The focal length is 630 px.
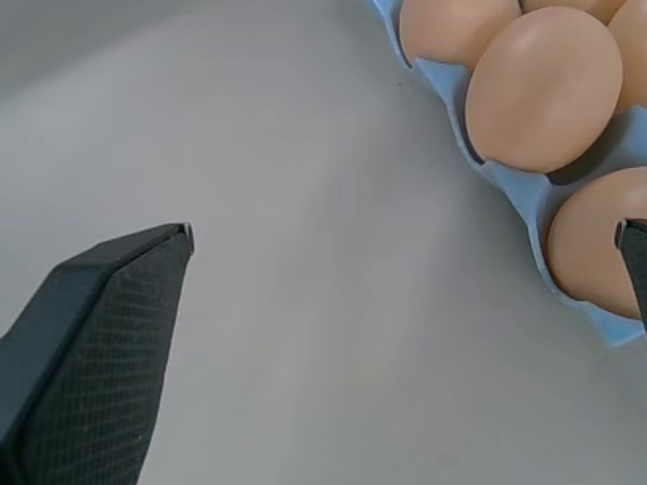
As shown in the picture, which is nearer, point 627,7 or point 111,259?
point 111,259

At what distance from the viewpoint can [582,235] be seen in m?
0.159

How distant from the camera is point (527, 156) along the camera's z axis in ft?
0.572

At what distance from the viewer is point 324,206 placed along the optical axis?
0.693 feet

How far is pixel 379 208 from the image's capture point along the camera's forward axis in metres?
0.209

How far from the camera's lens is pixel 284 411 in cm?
17.3

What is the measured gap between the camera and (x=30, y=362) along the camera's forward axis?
2.55 inches

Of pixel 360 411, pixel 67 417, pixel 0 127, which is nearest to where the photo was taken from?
pixel 67 417

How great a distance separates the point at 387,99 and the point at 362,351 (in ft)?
0.347

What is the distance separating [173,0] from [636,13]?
19.8cm

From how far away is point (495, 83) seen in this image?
0.176 meters

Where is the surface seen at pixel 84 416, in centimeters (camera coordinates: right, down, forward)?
(-2.5, 1.8, 6.9)

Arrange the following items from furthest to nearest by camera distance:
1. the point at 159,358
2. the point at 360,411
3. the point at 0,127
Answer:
the point at 0,127
the point at 360,411
the point at 159,358

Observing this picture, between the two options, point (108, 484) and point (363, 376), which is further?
point (363, 376)

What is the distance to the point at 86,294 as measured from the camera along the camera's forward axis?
7.2 cm

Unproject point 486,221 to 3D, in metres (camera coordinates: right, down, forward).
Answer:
(0.054, -0.007, 0.203)

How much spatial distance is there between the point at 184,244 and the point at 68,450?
0.135 ft

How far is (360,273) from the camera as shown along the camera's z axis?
0.196 m

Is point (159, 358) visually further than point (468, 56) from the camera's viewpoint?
No

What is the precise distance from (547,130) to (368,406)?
0.298ft

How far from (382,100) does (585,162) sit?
8.6 centimetres

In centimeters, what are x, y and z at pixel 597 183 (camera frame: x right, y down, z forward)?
(7.4, -1.6, 16.4)

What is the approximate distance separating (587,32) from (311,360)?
0.123 meters
